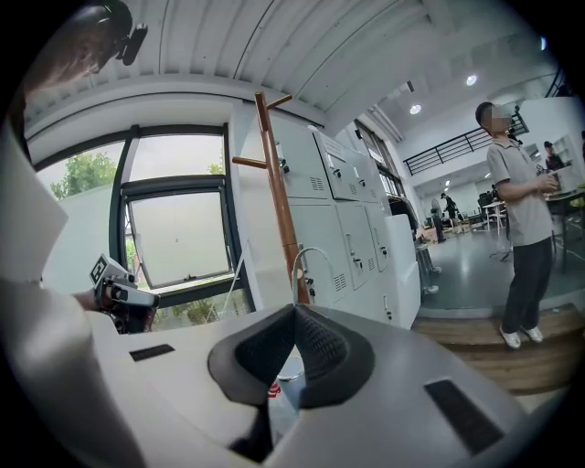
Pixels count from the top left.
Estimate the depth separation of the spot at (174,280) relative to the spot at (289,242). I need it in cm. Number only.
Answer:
74.5
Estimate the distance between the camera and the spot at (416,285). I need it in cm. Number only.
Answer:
103.9
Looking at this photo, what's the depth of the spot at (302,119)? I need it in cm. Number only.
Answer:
145.5
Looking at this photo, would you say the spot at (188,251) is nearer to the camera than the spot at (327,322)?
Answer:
no
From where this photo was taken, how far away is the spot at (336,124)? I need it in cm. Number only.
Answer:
157.9
